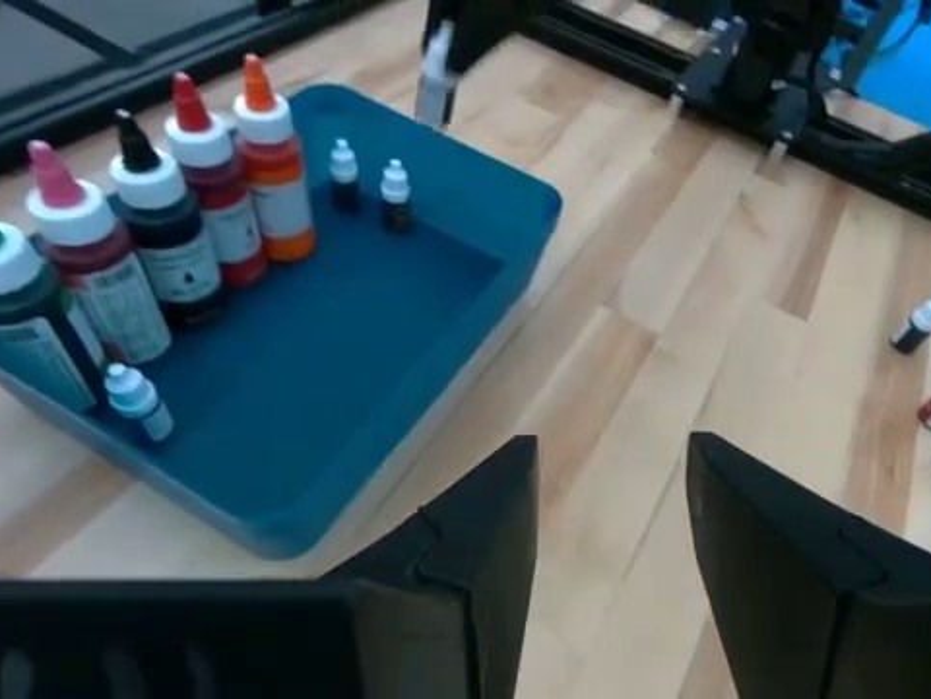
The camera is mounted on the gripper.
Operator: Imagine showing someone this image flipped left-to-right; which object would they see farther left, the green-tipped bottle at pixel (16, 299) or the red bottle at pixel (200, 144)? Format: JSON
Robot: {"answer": "the red bottle"}
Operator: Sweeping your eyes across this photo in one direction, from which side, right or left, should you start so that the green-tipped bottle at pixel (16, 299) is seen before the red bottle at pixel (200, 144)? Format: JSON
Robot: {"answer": "left"}
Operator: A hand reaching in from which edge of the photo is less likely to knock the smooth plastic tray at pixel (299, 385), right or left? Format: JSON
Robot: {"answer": "right"}
